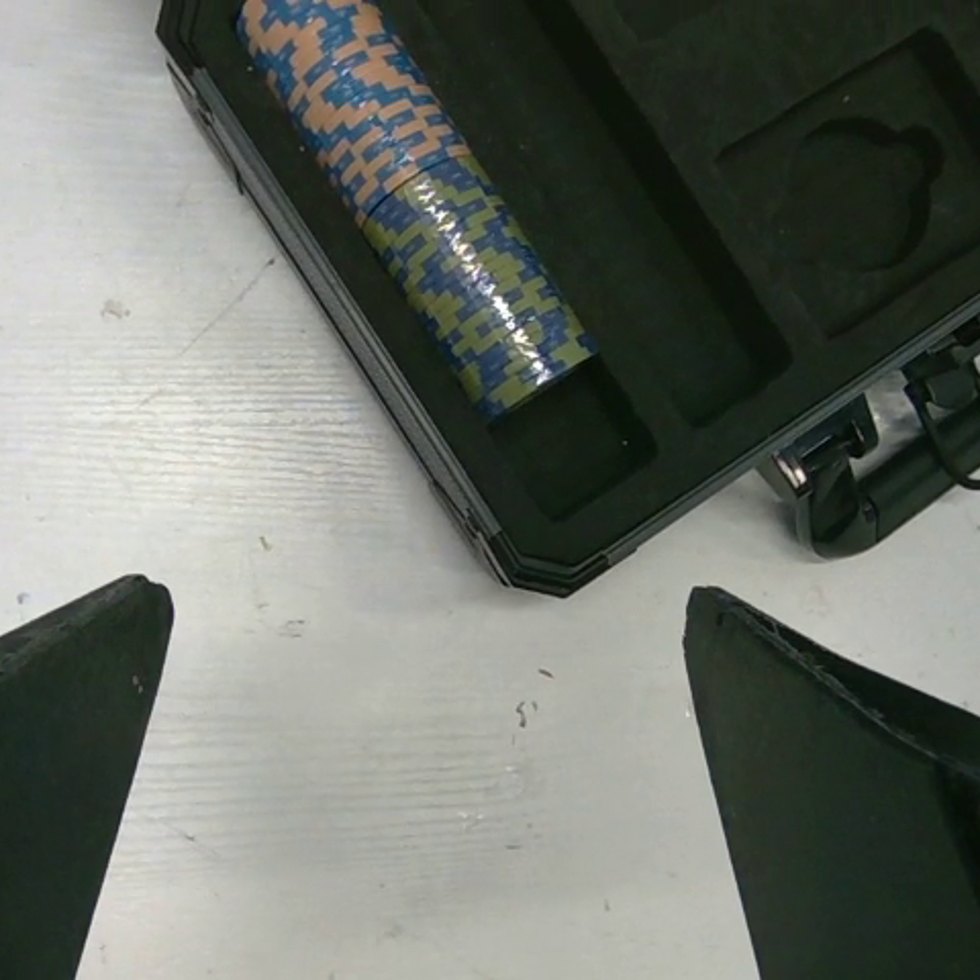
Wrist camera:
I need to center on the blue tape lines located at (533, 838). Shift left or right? Not in this picture.
